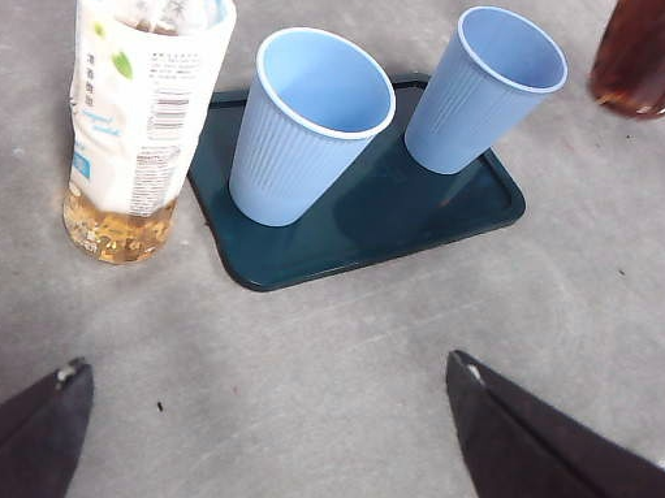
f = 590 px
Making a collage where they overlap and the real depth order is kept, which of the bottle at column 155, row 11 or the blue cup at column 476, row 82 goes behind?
The blue cup
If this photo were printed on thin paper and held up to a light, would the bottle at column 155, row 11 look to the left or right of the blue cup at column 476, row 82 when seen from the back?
Right
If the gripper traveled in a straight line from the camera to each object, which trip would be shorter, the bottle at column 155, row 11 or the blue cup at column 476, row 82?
The bottle
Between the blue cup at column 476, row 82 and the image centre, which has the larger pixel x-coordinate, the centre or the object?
The object
